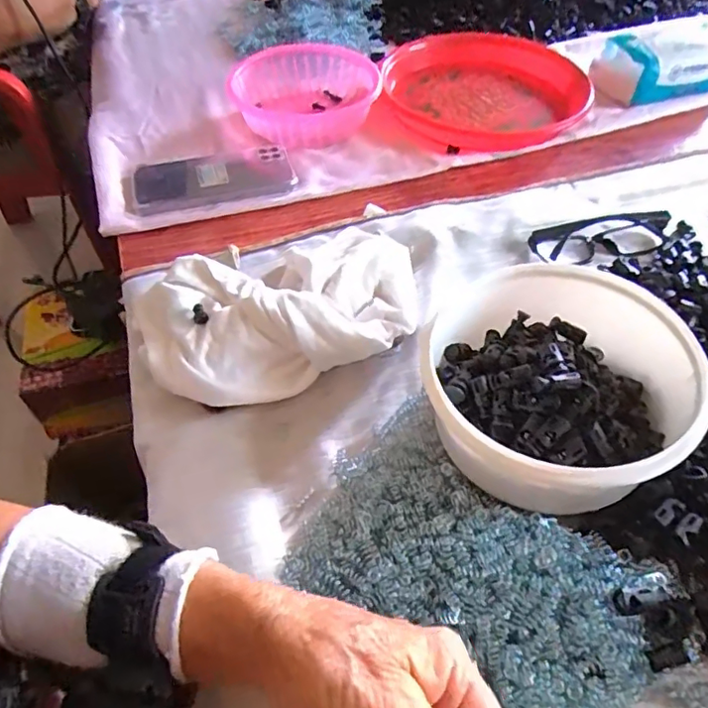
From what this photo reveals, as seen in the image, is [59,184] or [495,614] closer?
[495,614]

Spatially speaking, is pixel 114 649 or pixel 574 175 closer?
pixel 114 649

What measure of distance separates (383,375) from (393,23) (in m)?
0.811

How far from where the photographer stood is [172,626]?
0.249 m

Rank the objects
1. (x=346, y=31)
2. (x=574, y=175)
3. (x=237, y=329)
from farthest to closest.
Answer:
1. (x=346, y=31)
2. (x=574, y=175)
3. (x=237, y=329)

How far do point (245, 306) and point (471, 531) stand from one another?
0.731 ft

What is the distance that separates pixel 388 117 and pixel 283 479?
19.61 inches

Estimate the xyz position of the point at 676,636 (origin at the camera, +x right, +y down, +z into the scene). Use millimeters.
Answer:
(173, 151, 295)

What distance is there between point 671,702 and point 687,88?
0.722m

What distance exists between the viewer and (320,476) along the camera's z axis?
1.233 feet

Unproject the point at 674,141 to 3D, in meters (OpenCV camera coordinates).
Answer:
(0.390, -0.259, 0.669)

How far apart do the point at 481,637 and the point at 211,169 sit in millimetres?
545

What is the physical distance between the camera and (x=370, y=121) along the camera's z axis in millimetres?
688

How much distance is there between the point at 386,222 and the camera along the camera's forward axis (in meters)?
0.554

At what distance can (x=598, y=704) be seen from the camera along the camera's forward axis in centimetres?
28.3

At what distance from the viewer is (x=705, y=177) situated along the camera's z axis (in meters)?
0.611

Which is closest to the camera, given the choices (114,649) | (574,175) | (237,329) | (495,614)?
(114,649)

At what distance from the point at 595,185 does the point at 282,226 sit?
344mm

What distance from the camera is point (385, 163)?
65.4 cm

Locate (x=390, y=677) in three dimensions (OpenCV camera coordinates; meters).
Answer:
(0.014, 0.129, 0.219)

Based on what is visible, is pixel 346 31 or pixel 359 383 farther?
pixel 346 31

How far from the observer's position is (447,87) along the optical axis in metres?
0.840

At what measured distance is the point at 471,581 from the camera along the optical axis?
309mm
